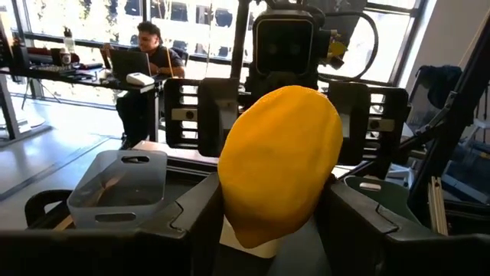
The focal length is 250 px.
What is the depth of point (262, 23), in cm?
18.3
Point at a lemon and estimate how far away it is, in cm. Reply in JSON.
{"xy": [279, 165], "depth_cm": 8.6}
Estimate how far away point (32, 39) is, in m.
2.900
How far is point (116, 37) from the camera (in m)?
2.843
